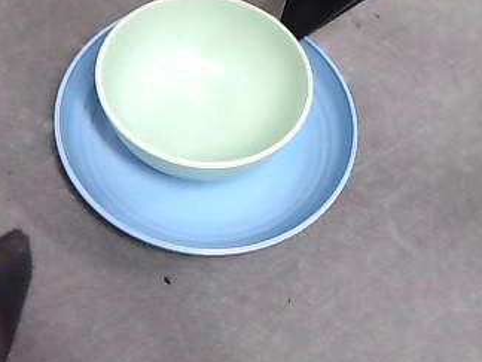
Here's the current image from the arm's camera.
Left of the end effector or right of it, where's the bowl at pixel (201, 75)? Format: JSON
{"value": "left"}

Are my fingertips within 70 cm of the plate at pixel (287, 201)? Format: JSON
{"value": true}

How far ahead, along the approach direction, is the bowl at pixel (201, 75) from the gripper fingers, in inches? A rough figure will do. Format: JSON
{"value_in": 14}

